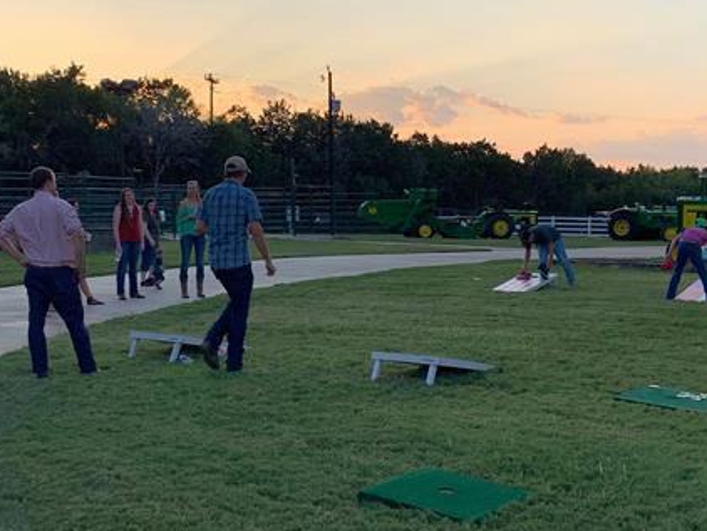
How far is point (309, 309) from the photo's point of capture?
12.1m

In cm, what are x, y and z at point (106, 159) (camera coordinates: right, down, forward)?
(-1722, -735, 6466)

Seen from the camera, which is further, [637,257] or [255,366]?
[637,257]

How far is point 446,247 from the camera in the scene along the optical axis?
97.5 feet

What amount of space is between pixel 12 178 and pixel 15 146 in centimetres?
3576

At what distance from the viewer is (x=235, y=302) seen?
7703 millimetres

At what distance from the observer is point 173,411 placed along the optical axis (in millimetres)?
6291

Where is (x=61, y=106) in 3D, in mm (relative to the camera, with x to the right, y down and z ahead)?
(-20020, -10898, 63524)

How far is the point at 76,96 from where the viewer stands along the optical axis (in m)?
64.2

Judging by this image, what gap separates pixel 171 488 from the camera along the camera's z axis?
4.65 metres

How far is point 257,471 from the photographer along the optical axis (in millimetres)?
4896

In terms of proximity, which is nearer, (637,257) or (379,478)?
(379,478)

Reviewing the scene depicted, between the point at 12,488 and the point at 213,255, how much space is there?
339cm

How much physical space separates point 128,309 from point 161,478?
7.82m

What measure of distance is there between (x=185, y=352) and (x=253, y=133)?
68288 mm

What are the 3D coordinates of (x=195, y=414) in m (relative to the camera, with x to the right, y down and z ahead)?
(-1.06, 0.99, 6.18)

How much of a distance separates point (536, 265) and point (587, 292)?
577cm

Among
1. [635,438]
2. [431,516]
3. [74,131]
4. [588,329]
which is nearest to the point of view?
[431,516]

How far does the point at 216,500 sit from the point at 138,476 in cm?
58

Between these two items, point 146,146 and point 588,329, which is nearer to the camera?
point 588,329

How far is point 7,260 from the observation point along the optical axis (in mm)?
20684

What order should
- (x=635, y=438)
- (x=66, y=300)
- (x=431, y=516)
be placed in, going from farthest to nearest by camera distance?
(x=66, y=300) → (x=635, y=438) → (x=431, y=516)

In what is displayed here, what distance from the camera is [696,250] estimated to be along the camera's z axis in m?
12.6
